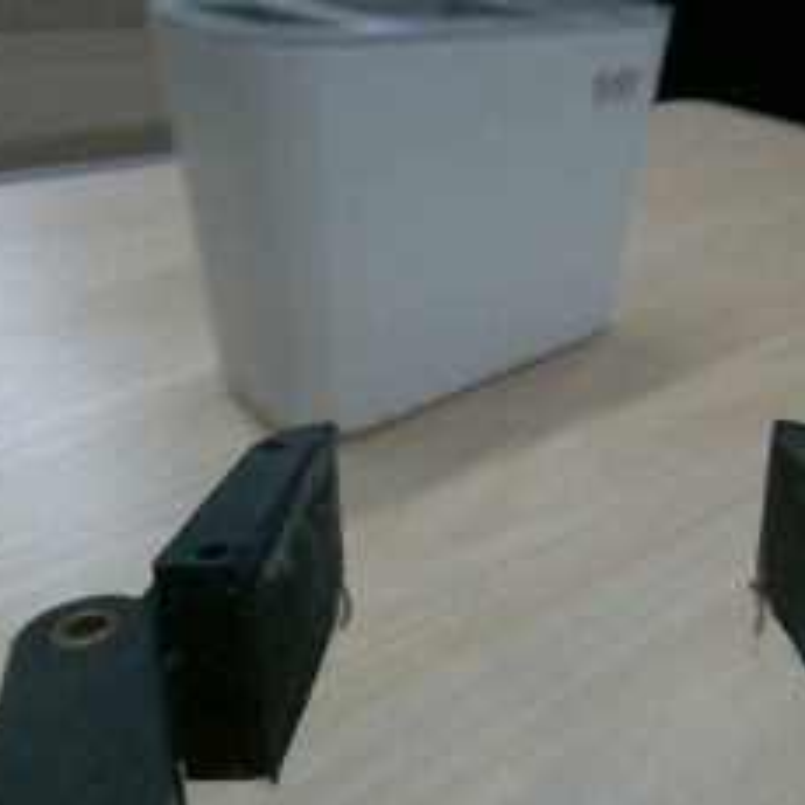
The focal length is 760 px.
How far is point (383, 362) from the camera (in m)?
0.22
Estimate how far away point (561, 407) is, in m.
0.25
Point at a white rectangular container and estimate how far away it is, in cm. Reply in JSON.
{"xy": [407, 134], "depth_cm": 18.7}
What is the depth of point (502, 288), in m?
0.24
